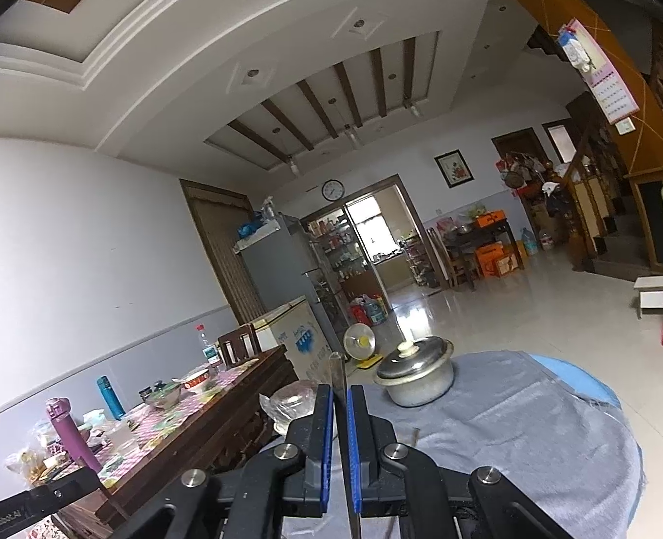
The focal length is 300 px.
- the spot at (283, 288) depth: 3299mm
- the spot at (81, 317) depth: 1237mm
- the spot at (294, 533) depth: 364mm
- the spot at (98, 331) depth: 1316mm
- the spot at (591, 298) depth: 1742mm
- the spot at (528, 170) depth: 4190mm
